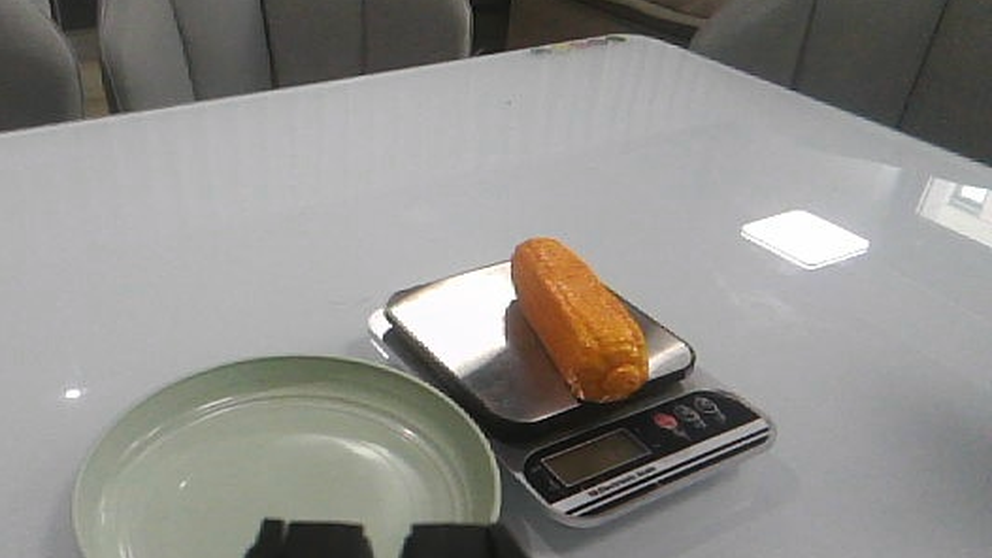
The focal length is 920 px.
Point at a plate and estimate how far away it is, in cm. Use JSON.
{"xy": [244, 443], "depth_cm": 48.6}
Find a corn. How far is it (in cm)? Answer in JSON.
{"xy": [583, 325], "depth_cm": 46.4}
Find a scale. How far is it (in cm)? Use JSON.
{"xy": [591, 459], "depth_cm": 46.0}
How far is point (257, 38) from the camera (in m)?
1.216
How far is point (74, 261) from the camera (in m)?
0.657
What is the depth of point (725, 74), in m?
1.027
